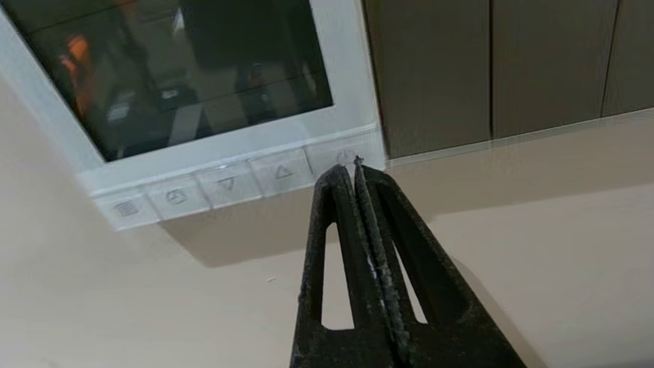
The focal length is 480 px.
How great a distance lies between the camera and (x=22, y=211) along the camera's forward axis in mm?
153

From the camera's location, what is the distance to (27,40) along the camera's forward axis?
0.332 feet

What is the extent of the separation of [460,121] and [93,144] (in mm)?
96

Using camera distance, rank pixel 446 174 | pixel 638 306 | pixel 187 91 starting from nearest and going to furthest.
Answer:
pixel 187 91, pixel 446 174, pixel 638 306

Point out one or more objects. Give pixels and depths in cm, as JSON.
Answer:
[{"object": "buttons", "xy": [225, 184], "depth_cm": 13.2}]

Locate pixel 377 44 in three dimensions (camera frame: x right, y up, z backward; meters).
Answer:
(0.012, 0.032, -0.114)

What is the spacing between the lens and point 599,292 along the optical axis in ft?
0.703

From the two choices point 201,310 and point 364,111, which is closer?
point 364,111

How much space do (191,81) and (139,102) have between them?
14 millimetres

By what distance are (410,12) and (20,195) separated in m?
0.132

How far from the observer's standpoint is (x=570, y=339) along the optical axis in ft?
0.785

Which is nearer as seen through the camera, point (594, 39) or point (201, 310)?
point (594, 39)

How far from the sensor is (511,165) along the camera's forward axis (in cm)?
16.1

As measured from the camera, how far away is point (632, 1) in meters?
0.111

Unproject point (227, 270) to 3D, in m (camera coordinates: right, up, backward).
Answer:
(-0.039, -0.034, -0.182)

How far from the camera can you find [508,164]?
6.31 inches

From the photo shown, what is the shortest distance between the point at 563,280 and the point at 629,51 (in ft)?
0.384

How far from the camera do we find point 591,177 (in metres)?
0.168
